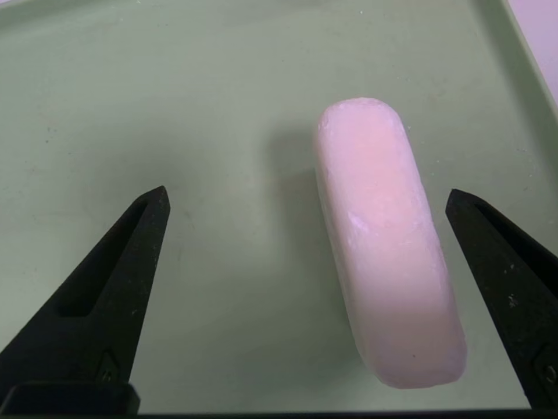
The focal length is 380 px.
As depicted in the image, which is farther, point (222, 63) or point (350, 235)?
point (222, 63)

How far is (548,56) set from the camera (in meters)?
0.18

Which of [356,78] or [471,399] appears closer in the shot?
[471,399]

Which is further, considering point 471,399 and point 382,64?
point 382,64

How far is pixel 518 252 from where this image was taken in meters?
0.09

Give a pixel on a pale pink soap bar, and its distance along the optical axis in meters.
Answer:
[385, 233], 0.106 meters

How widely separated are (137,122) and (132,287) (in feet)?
0.38

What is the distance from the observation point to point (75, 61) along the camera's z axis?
0.19 meters

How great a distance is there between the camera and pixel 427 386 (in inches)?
4.03

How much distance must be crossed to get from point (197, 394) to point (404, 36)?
0.621ft

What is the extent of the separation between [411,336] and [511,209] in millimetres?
96

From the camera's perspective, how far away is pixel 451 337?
0.329 ft

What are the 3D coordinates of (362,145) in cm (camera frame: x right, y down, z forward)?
(2.5, -1.9, 11.2)

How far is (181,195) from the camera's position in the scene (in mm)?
173

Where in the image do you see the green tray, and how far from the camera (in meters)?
(83, 117), 0.184 meters

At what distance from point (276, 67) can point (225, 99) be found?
3.0 centimetres

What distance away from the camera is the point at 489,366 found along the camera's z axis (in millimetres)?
150

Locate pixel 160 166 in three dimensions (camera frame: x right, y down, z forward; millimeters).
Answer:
(-56, -20, 177)

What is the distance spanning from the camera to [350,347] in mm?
155
